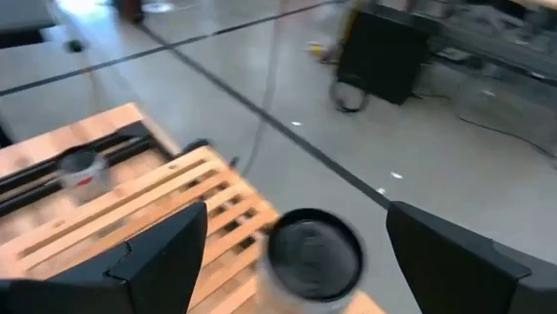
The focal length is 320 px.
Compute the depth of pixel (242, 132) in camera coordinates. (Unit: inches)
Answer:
80.4 in from the camera.
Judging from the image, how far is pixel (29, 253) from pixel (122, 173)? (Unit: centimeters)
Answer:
About 30.7 cm.
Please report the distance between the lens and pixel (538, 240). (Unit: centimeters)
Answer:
Close to 159.1 cm.
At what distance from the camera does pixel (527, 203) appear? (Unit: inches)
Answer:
Looks like 70.0 in.
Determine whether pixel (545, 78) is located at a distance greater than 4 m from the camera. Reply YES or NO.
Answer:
NO
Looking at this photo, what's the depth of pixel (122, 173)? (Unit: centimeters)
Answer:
Somewhere near 60.4 cm.
